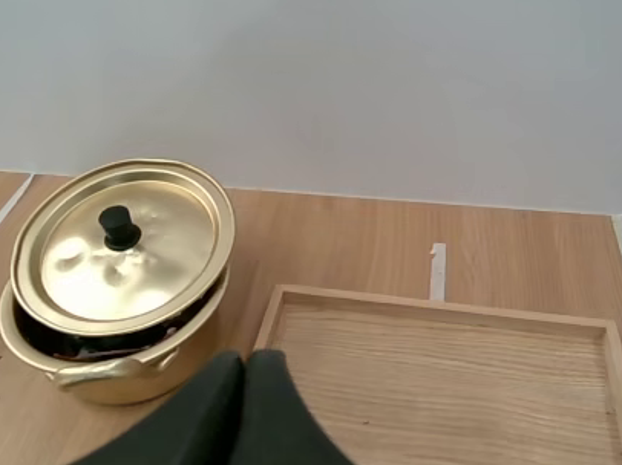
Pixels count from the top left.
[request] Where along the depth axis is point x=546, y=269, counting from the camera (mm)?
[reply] 512 mm
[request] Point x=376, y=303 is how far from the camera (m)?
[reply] 0.472 m
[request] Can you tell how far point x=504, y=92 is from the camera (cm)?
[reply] 49.7 cm
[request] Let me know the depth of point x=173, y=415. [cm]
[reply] 8.7 cm
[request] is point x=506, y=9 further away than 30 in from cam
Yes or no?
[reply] no
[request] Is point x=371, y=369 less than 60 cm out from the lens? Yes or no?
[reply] yes
